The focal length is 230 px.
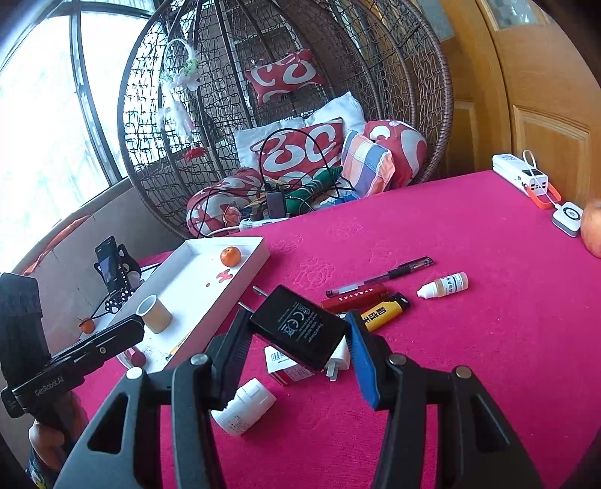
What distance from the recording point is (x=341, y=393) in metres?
0.184

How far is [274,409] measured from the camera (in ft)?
0.625

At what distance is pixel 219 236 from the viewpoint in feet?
1.931

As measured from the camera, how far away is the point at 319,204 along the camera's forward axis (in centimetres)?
60.0

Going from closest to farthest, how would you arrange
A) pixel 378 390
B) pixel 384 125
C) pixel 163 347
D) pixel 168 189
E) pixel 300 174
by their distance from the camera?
pixel 378 390
pixel 163 347
pixel 384 125
pixel 168 189
pixel 300 174

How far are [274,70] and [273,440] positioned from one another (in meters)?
1.115

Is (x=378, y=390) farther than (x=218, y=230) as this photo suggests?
No

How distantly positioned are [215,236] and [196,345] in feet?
1.201

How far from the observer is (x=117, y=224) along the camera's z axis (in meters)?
0.622

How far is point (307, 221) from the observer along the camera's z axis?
475mm

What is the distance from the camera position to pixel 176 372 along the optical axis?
0.069 m

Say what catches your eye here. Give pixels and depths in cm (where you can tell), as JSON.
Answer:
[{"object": "wicker hanging chair", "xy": [432, 94], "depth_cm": 42.3}, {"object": "black plug charger", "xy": [299, 331], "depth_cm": 10.8}, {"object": "red box", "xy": [353, 297], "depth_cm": 25.2}, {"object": "dropper bottle", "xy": [443, 285], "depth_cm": 21.3}, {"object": "white power bank", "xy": [520, 177]}, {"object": "barcode card", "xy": [279, 355]}]

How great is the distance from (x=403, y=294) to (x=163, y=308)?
0.373 m

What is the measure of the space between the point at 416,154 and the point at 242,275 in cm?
42.6

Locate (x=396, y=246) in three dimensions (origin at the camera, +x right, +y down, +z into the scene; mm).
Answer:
(143, -10, 319)

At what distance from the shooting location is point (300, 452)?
147 millimetres

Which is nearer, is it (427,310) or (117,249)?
(427,310)

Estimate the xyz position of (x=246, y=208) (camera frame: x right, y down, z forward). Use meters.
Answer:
(-0.151, -0.131, 0.651)
